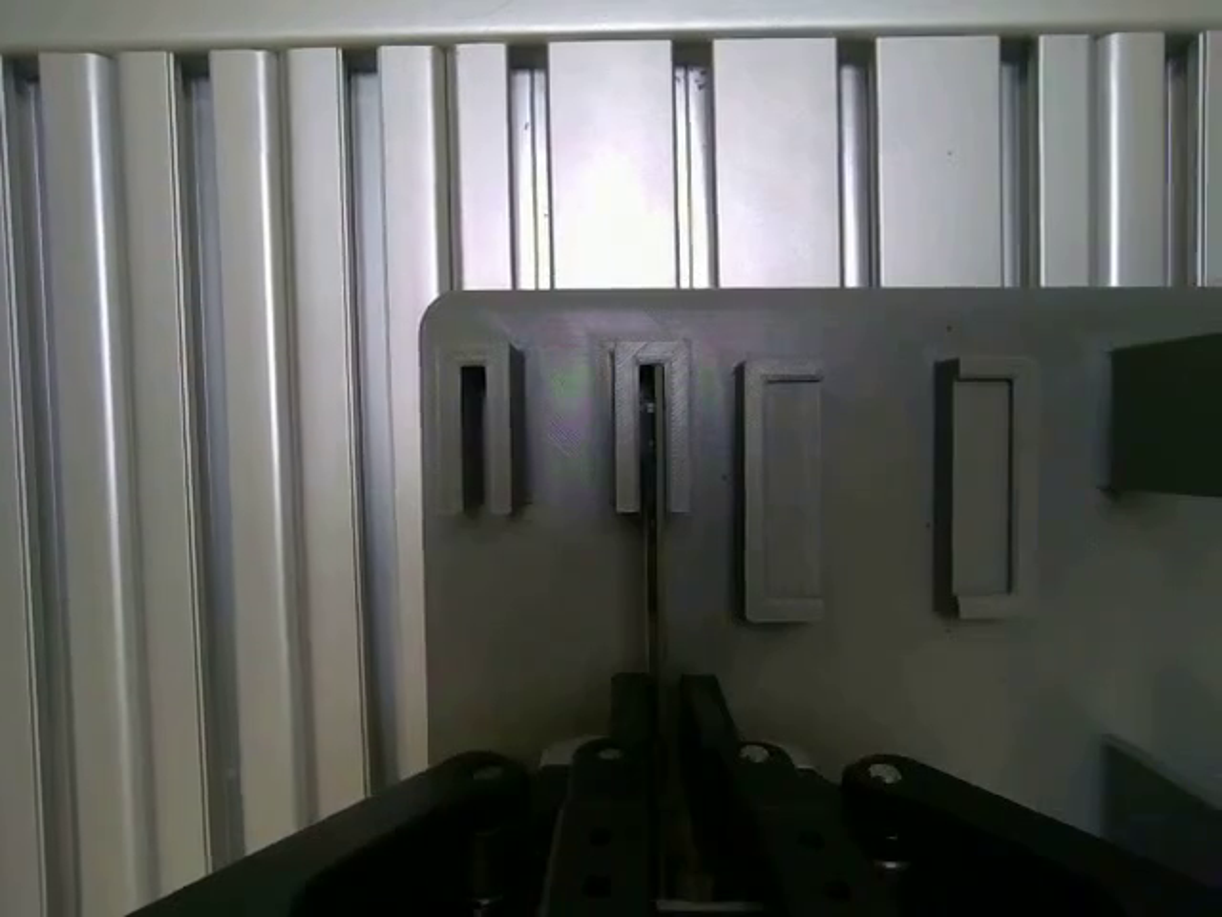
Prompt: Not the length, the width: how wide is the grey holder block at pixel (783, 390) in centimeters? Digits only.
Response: 1.7

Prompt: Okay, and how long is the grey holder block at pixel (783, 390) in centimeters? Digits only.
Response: 5.8

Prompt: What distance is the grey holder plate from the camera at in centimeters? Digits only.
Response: 17.4

